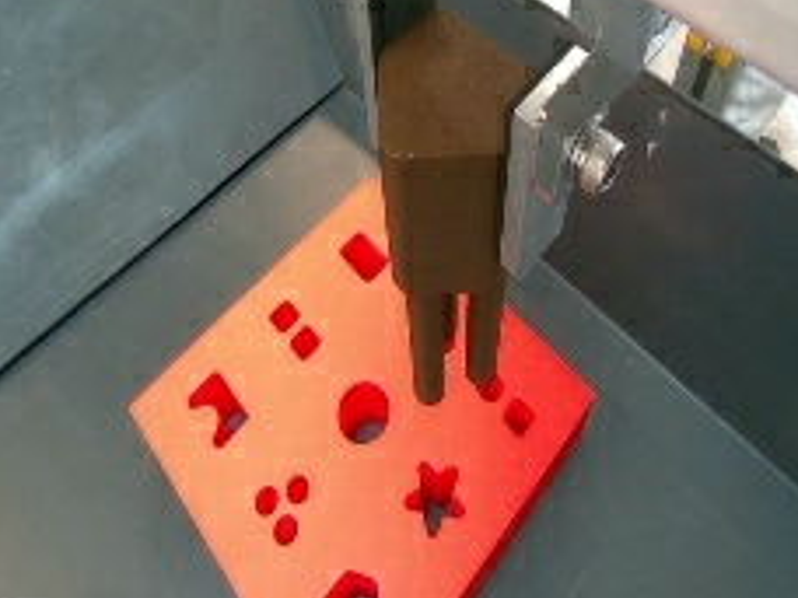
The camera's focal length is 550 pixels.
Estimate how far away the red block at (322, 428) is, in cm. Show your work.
Physical span ≈ 23.2 cm
Edges: (216, 322), (478, 584)
Span in the image = √((478 − 216)² + (584 − 322)²) = 371 px
Depth = focal length × physical span / span in the image = 550 × 23.2 / 371 = 34.4 cm
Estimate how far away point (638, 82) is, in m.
0.364
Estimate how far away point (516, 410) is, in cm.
37.7
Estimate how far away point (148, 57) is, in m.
0.488
